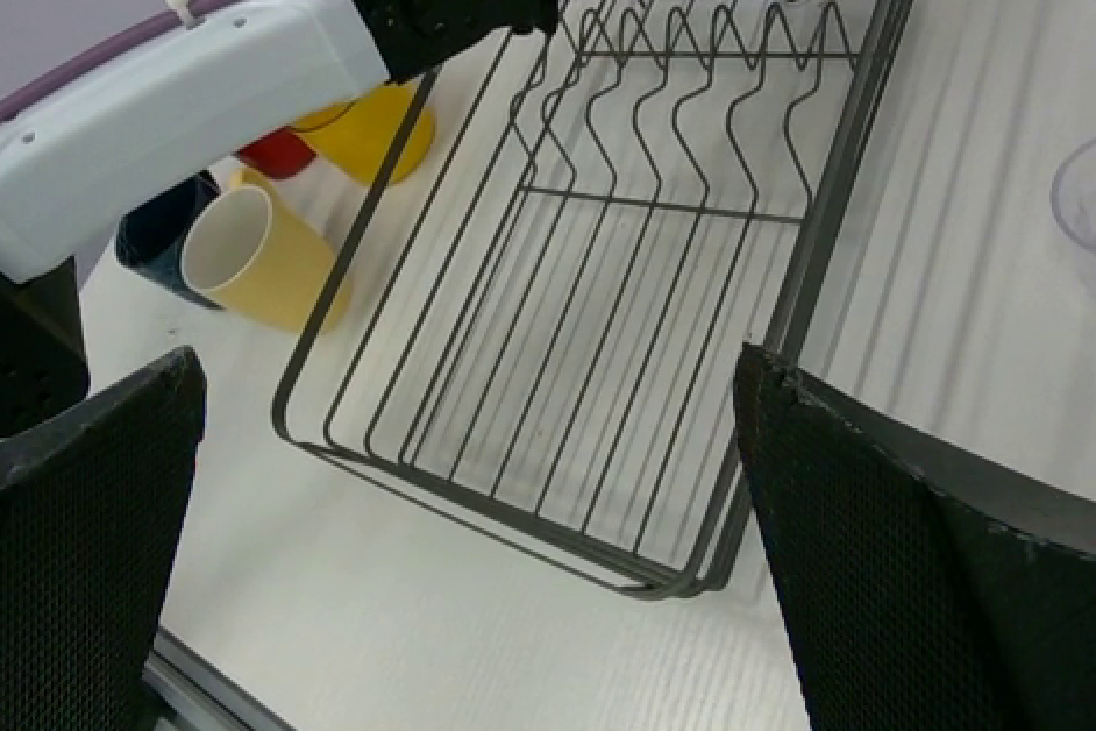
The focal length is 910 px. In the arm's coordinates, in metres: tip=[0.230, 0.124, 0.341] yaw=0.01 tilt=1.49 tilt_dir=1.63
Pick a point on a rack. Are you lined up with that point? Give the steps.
Rack: pixel (634, 201)
Spot straight below the gripper: (872, 673)
Offset right in the picture: about -0.073 m
Offset up in the picture: about 0.272 m
Picture right, in the arm's axes = (cos(yaw), sin(yaw)) = (cos(0.01), sin(0.01)) = (1.000, 0.010)
Picture up, in the arm's axes = (-sin(yaw), cos(yaw)) = (-0.010, 1.000)
Move = offset right * picture right + offset up * picture up = -0.073 * (1.000, 0.010) + 0.272 * (-0.010, 1.000) = (-0.076, 0.271) m
Goal = tip + move = (0.230, 0.124) + (-0.076, 0.271) = (0.154, 0.395) m
Distance to move = sqrt((-0.076)^2 + 0.271^2) = 0.281 m
Lined up (within 0.02 m)? 0.281 >= 0.02, so no
